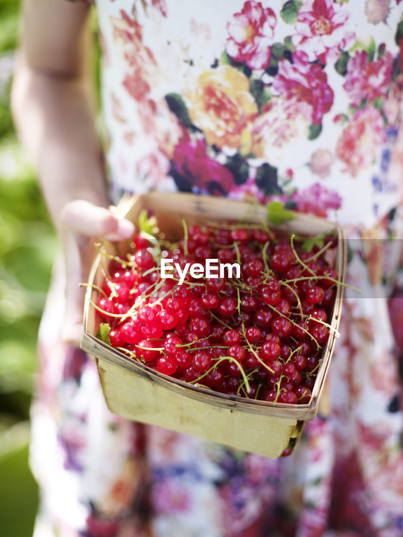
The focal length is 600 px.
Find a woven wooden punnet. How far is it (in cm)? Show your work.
Pixel: (188, 399)
Endpoints: (193, 195), (212, 439)
Apparent span = √((212 − 193)² + (439 − 195)²) = 245 px
Physical span ≈ 14.5 cm
Depth = focal length × physical span ÷ apparent span = 600 × 14.5 ÷ 245 = 35.5 cm
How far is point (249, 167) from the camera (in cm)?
40.9
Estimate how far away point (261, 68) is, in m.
0.370
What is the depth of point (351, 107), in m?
0.381
